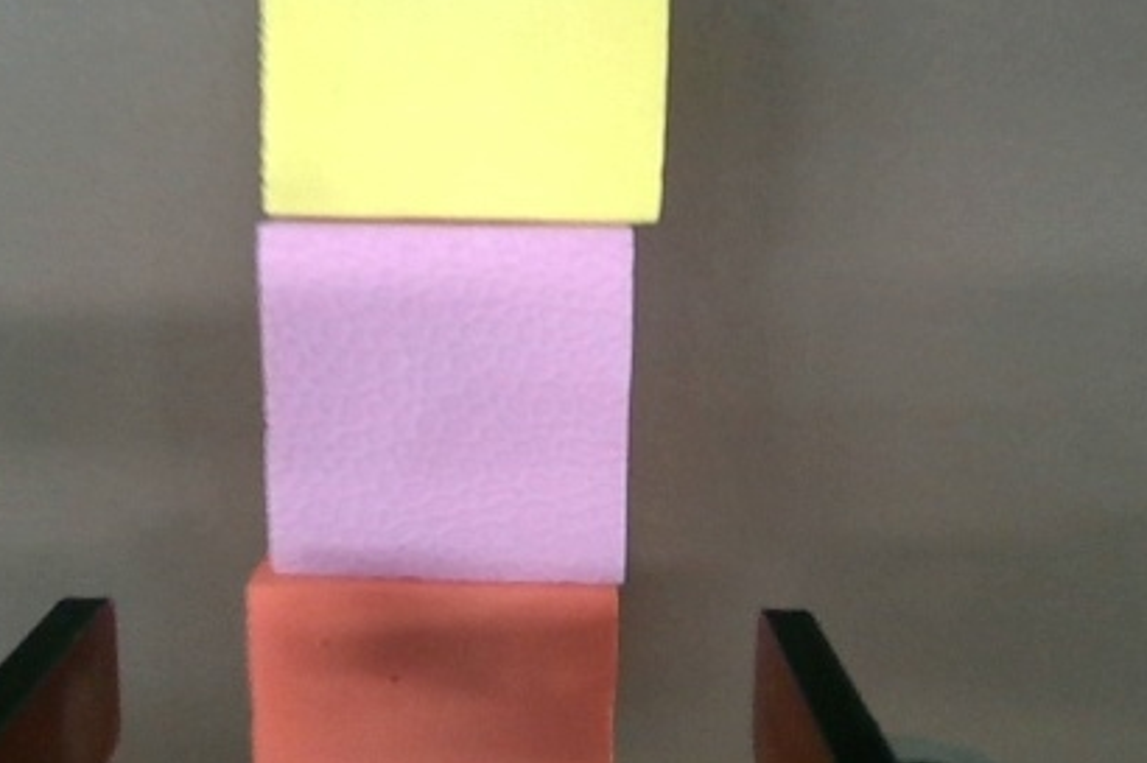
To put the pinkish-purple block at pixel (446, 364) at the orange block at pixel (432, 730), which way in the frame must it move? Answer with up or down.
down
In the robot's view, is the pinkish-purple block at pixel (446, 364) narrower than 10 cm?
yes
